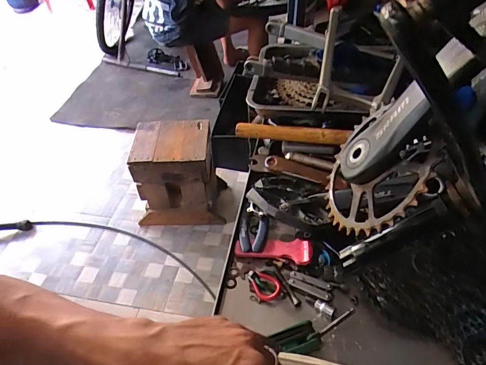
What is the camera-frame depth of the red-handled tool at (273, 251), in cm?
58.3
